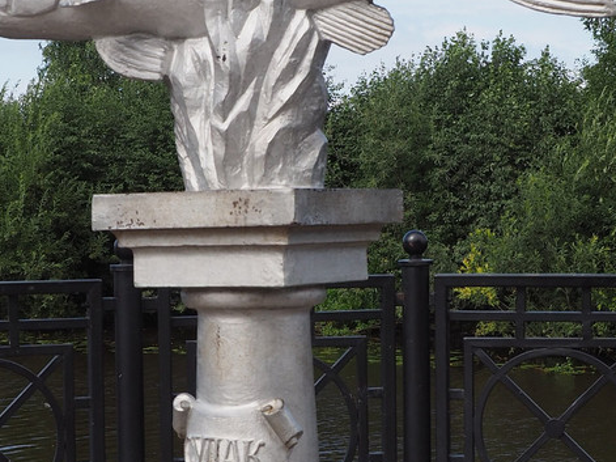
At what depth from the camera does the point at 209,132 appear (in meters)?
3.09

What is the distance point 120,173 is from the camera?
1038 inches

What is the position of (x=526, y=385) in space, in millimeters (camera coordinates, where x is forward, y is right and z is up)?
(16755, 2722, -1927)

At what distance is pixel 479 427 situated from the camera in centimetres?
555

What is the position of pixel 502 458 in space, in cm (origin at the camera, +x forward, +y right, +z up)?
(1152, 167, -196)

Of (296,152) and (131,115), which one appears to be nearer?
(296,152)

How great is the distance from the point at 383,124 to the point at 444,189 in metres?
1.74

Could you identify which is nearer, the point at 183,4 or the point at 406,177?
the point at 183,4

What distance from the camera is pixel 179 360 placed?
61.8ft

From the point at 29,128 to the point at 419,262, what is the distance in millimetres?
21731

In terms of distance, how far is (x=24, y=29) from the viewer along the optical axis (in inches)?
123

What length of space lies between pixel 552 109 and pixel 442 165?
7.08 ft

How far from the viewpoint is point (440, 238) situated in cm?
2400

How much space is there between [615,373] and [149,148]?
21.8m

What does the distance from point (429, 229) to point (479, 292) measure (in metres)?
4.63

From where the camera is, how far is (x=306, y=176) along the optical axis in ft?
10.2

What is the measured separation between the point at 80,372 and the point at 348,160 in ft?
27.4

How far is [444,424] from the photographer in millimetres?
5660

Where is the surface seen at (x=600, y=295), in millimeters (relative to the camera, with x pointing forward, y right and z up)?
(18174, 3945, -867)

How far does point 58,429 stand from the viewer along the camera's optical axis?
5.32m
